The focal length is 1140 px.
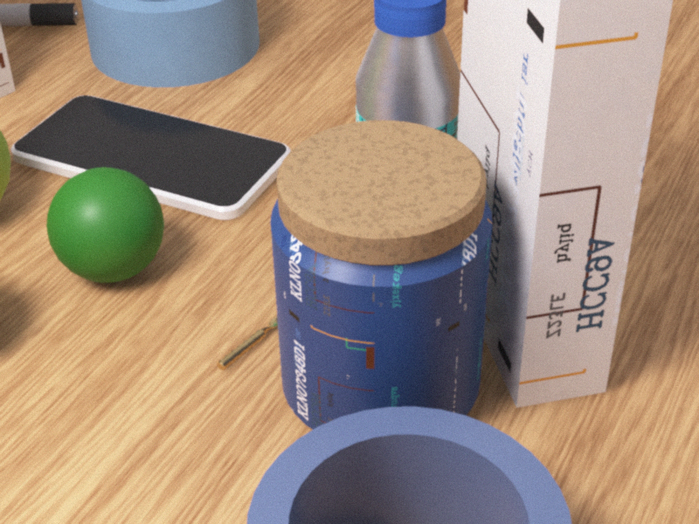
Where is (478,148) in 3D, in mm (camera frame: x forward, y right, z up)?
(463, 52, 46)

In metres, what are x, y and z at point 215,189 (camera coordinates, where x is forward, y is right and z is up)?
(0.577, -0.068, 0.036)

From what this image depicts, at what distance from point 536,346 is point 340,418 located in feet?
0.305

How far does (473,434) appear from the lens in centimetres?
38.8

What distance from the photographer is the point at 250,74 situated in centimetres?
68.8

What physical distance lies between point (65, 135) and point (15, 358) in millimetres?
169

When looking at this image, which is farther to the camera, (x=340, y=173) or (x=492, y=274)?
(x=492, y=274)

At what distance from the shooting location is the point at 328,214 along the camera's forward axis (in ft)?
1.278

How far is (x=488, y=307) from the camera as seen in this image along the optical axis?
48.2 centimetres

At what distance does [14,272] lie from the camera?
54.0 centimetres

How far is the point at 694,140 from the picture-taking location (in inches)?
24.51

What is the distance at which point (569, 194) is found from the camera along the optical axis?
15.81 inches

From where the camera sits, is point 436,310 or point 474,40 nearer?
point 436,310

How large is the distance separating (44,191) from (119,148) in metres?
0.046

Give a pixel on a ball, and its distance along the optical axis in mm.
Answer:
(105,224), 498 mm

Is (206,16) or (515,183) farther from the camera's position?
(206,16)

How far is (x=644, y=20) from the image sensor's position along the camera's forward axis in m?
0.365

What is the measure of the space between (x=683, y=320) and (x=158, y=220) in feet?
0.784
